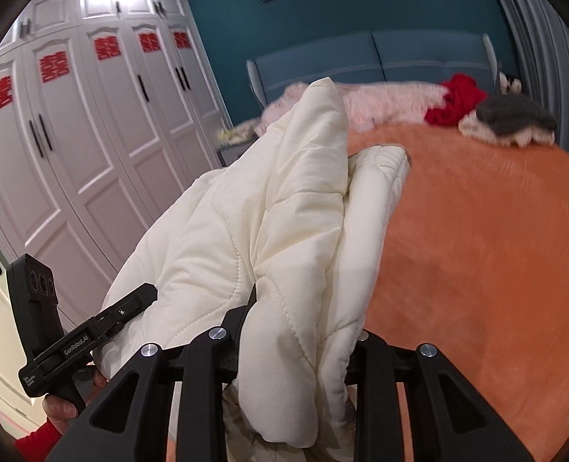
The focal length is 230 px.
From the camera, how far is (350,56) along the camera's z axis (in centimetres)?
118.6

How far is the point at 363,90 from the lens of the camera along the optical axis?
3.522 feet

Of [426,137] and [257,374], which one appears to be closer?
[257,374]

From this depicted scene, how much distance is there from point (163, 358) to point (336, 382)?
0.067 metres

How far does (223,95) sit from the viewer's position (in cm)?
179.8

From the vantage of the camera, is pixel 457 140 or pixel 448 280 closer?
pixel 448 280

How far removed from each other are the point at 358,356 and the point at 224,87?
221.4cm

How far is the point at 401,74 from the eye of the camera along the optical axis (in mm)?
1117

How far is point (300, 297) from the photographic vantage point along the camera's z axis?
0.088m

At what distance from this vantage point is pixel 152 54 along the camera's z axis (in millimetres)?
1066

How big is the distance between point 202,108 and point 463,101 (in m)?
1.835

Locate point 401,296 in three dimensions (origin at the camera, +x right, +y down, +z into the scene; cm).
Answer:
(17.0, 9.6, 29.5)

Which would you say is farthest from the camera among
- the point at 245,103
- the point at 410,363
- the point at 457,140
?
the point at 245,103

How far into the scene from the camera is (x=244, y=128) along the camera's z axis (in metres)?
1.666

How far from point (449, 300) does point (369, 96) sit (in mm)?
1156

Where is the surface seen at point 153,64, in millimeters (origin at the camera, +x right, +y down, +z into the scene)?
(-922, -1159, 1098)

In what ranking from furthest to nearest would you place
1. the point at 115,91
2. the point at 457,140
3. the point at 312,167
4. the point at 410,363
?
the point at 115,91 > the point at 457,140 > the point at 312,167 > the point at 410,363

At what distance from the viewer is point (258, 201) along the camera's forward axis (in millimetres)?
150

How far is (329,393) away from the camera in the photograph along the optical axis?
72 mm

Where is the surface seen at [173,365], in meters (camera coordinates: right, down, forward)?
(-0.041, 0.050, 0.068)

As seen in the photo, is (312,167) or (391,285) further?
(391,285)

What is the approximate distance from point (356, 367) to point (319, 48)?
1.771 m

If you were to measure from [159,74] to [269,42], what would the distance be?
2.797 feet
